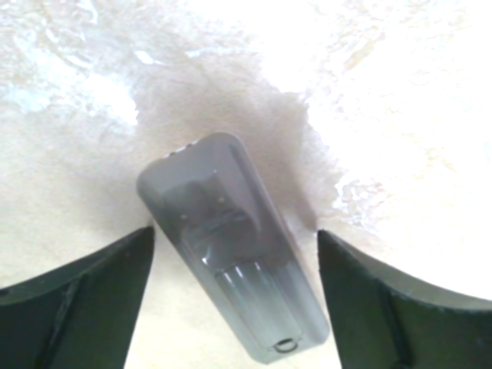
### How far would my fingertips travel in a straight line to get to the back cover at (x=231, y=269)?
2.0 centimetres

